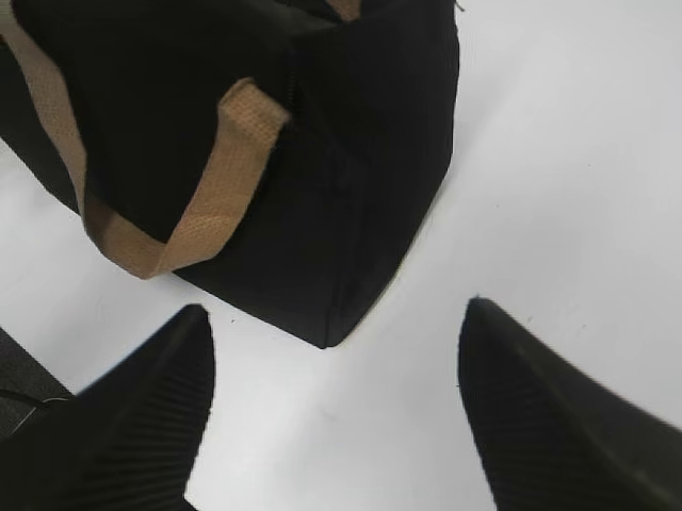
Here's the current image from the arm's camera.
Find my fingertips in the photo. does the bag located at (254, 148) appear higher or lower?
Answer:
higher
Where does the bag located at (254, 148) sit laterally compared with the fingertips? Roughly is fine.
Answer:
3 cm left
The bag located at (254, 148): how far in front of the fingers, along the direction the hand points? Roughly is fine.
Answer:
9 cm
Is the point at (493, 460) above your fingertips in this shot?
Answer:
no
